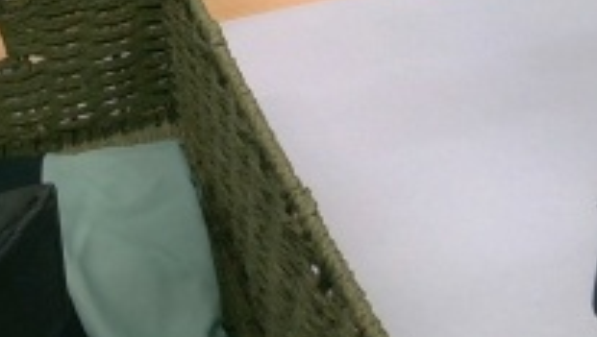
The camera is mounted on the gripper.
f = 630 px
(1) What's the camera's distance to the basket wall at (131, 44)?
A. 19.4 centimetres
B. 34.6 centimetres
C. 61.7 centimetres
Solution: B
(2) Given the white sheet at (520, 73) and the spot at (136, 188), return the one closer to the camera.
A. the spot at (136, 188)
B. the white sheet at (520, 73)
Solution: A
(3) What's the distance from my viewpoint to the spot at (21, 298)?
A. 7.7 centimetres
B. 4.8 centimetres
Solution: A
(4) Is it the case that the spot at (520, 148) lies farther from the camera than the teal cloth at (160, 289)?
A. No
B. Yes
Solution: B
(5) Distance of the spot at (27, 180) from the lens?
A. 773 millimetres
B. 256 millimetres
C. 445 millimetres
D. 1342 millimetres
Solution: B
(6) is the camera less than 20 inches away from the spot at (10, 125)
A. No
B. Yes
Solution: B
